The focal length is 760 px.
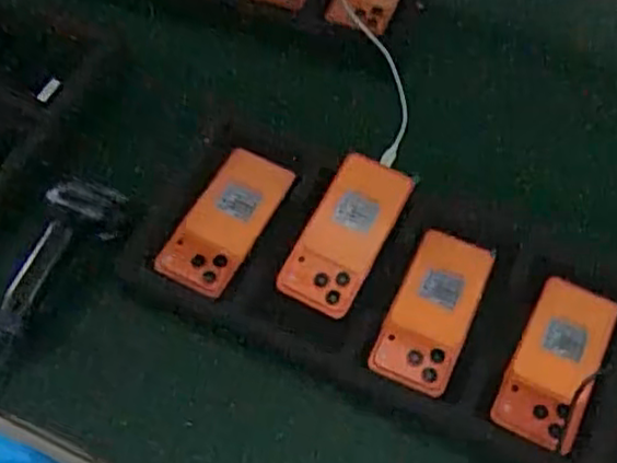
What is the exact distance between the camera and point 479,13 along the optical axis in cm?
123.4

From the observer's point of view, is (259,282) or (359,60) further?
(359,60)

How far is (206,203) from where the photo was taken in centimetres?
79.6

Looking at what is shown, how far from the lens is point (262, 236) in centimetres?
78.7

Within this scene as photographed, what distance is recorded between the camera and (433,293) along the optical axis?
75.4 cm

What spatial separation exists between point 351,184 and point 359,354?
17.6cm

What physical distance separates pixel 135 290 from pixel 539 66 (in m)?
0.799

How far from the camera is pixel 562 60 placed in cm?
120.7

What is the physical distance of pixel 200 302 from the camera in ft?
2.465

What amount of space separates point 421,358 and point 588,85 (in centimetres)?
70.4

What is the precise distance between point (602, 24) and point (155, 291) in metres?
0.768

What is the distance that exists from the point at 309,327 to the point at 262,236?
0.363 feet

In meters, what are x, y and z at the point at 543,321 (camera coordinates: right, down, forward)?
(0.225, 0.086, 0.720)

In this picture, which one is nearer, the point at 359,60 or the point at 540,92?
the point at 359,60

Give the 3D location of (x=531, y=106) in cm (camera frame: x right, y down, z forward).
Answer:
(40.5, -22.7, 137.0)

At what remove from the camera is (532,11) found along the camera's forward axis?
3.786 feet

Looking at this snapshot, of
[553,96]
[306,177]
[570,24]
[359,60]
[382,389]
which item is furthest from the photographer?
[553,96]

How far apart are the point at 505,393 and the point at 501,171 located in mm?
846

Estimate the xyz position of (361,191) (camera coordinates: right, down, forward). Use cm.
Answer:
(5.5, -4.2, 78.6)

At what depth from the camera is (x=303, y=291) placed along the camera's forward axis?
75.6 centimetres

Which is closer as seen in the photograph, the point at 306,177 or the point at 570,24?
the point at 306,177

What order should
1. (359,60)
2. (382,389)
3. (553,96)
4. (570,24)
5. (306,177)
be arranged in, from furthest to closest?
(553,96) → (570,24) → (359,60) → (306,177) → (382,389)

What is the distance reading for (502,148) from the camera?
57.47 inches
